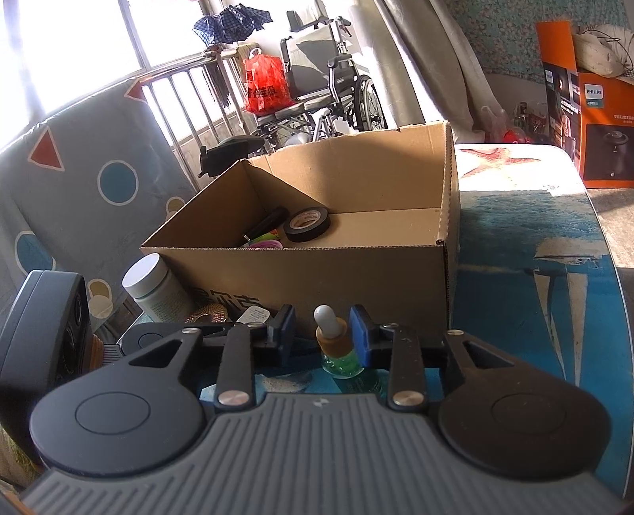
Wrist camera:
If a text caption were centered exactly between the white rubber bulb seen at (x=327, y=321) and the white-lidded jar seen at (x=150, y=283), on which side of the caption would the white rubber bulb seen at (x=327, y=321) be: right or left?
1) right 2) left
1)

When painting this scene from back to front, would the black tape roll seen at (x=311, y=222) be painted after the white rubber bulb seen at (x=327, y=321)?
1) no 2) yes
1)

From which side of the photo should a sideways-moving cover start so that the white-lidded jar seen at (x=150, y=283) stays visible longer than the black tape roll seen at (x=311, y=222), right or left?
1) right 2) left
1)

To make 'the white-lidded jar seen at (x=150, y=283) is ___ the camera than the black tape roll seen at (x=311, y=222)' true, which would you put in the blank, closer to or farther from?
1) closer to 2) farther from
1)

